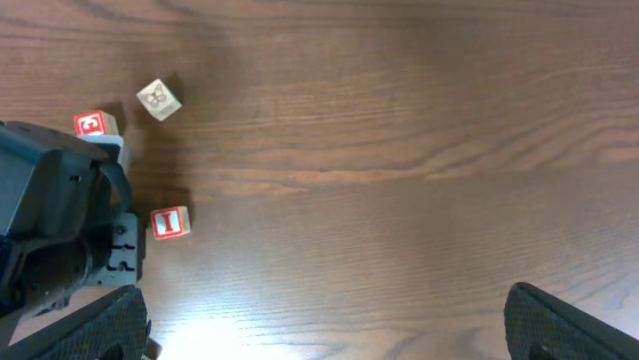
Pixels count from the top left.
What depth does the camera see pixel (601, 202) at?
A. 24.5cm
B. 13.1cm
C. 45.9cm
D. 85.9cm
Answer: C.
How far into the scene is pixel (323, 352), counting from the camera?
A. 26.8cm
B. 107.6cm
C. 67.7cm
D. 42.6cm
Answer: D.
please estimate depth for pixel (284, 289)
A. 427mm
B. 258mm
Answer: A.
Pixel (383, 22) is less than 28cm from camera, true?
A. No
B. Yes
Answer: A.
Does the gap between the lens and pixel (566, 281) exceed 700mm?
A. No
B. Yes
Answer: A.
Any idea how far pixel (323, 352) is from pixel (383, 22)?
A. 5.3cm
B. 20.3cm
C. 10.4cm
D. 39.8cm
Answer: D.
